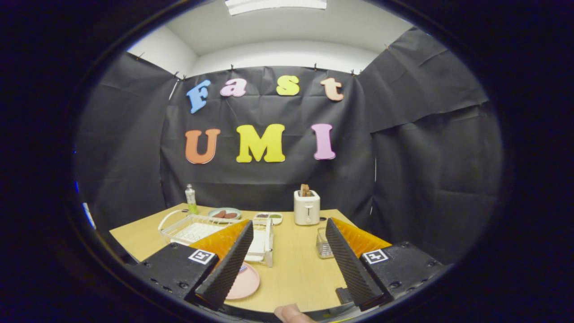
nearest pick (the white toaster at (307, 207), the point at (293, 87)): the white toaster at (307, 207)
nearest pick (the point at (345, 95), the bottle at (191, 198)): the bottle at (191, 198)
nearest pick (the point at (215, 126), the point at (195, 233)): the point at (195, 233)
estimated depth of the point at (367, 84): 93.7 centimetres
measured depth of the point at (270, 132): 99.5 centimetres
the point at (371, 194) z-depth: 100.0 centimetres
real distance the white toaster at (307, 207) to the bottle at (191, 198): 64.8 centimetres
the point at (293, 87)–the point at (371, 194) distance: 117.4 centimetres
